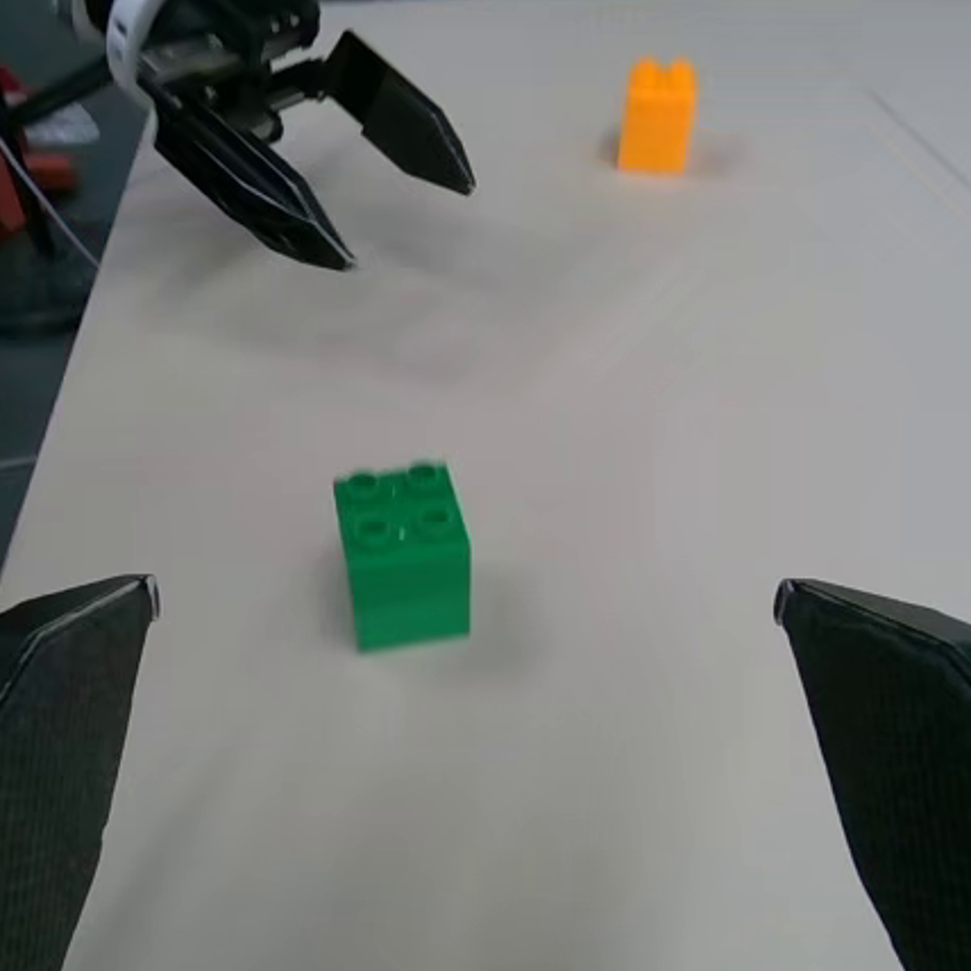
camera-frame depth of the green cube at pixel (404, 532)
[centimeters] 21.9 cm
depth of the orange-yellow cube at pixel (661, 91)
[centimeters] 41.0 cm
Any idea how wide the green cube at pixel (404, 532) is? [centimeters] 3.0 cm
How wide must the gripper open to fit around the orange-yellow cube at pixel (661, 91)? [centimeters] 3.3 cm
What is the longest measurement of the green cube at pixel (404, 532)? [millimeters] 44 mm
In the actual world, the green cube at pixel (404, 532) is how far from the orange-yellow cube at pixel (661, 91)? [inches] 11.8 in
